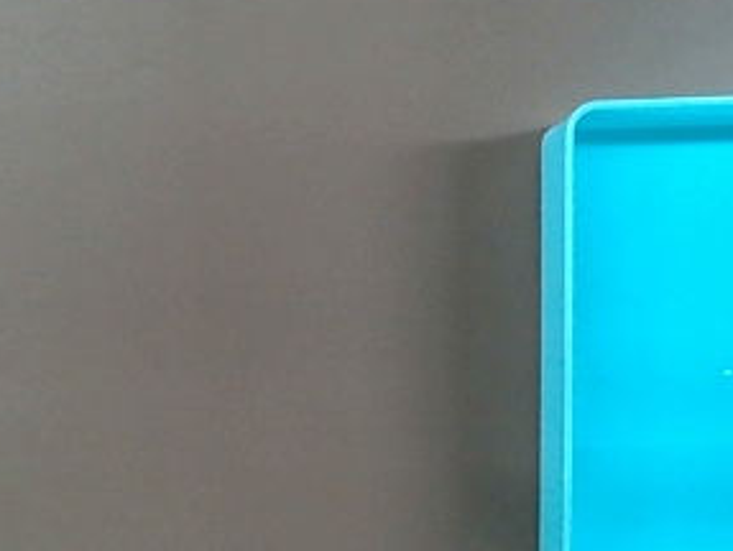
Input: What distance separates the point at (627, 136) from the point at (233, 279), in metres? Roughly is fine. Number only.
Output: 0.24
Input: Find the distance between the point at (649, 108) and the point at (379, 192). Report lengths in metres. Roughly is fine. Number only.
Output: 0.16
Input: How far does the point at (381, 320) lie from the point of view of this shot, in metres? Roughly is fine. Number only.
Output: 0.58
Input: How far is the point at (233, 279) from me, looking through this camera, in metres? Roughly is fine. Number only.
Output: 0.58
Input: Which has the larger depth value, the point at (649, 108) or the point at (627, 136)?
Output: point at (627, 136)
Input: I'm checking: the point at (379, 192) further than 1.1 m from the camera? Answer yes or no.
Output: No.
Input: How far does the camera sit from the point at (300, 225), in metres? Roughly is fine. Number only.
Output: 0.57
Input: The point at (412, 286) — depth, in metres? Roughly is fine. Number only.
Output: 0.58
